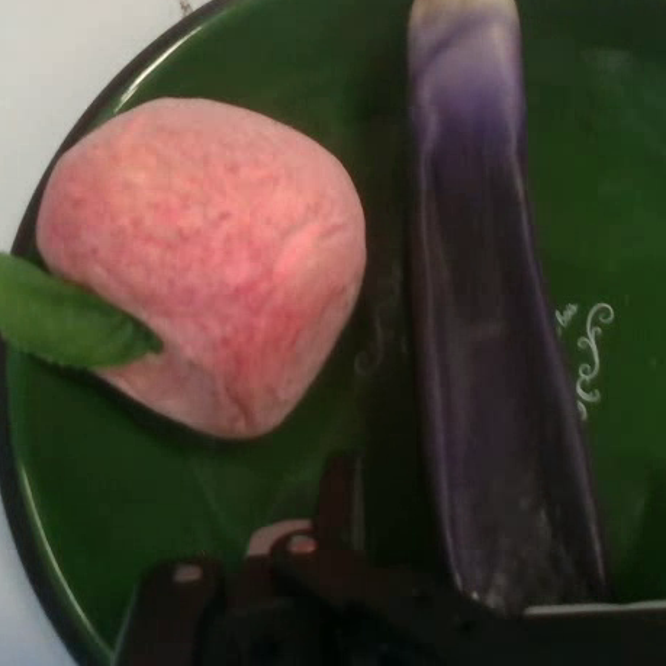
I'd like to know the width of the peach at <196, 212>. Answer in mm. 69 millimetres.
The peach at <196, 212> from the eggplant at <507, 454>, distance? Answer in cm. 8.2 centimetres.
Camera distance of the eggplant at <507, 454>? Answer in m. 0.187 metres.
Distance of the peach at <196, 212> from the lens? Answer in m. 0.174 metres.
